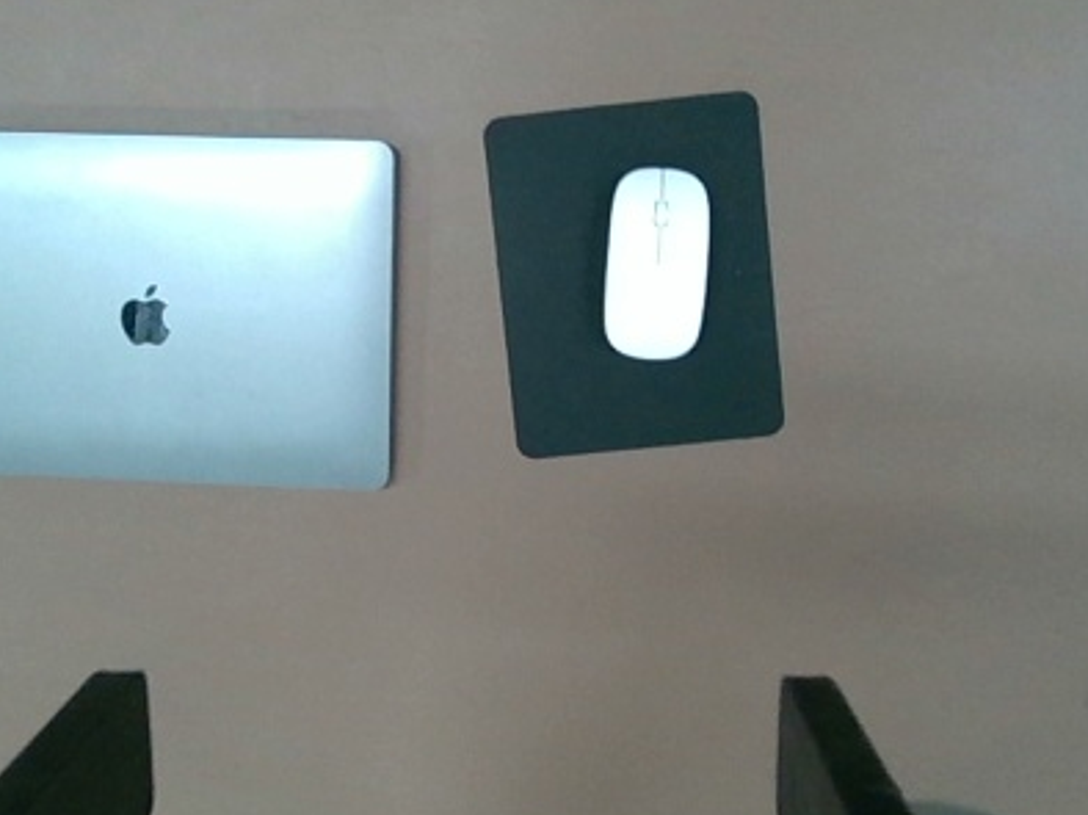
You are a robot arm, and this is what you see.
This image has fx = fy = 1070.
(1) Cutting a strip off one side of this photo to lose the apple logo but keep the white mouse, which side should I cut, left or right?
Solution: left
(2) Should a planner that only sees the right half of the picture be able to grasp the apple logo?
Solution: no
